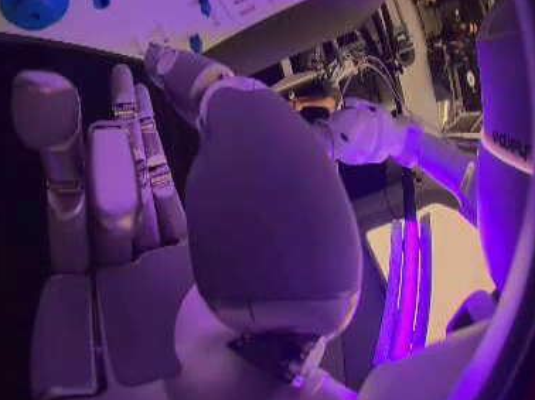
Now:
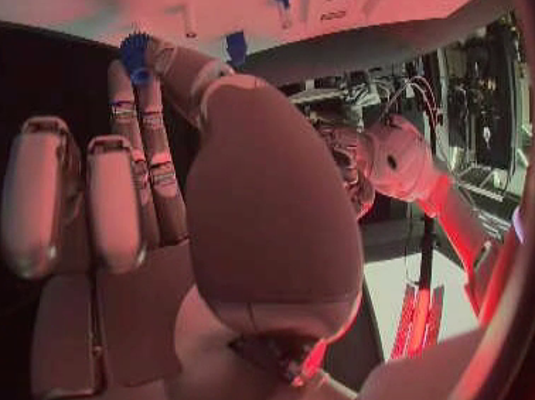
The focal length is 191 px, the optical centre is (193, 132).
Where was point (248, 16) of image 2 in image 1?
[198, 24]
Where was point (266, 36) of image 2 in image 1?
[215, 33]
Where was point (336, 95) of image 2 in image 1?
[314, 76]
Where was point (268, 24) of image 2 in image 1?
[212, 26]
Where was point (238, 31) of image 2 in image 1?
[195, 34]
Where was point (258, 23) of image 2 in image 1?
[205, 27]
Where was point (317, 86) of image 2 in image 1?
[296, 70]
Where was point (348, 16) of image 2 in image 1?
[262, 6]
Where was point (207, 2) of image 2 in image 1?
[171, 22]
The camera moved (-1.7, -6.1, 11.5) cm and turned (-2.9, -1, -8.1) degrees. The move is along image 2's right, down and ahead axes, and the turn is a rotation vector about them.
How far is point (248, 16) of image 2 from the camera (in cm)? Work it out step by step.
Match in image 1: (198, 24)
Lens distortion: too large to triangulate
Estimated depth ≈ 15.0 cm
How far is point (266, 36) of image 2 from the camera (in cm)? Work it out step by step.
Match in image 1: (215, 33)
Lens distortion: too large to triangulate
Estimated depth ≈ 19.5 cm
